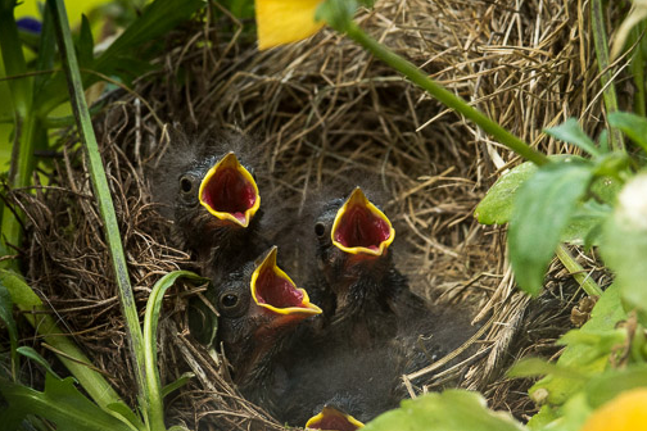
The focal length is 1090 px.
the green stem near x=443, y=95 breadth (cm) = 0.3
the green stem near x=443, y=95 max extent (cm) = 4.8
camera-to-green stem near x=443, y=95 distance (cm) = 21.3
